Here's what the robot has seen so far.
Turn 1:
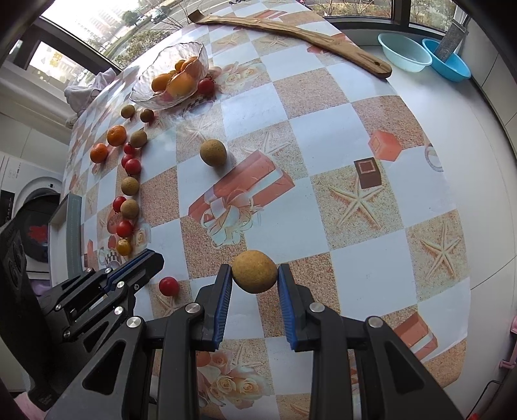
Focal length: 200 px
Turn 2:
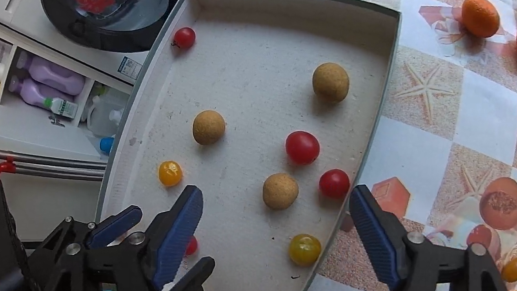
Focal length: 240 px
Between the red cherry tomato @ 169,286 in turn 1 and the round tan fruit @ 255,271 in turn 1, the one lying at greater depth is the red cherry tomato.
